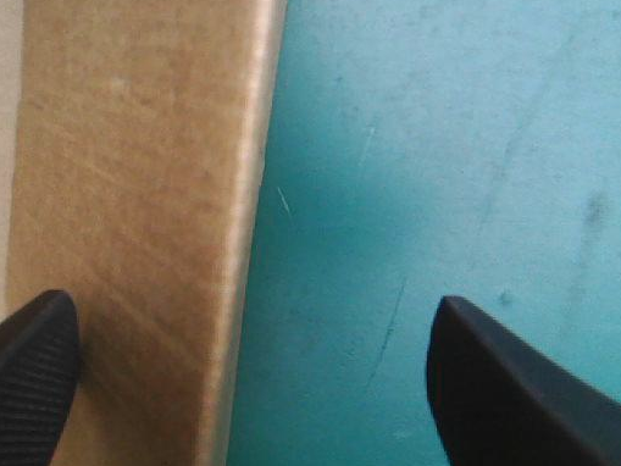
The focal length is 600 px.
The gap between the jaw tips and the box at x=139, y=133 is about 4.7 centimetres.
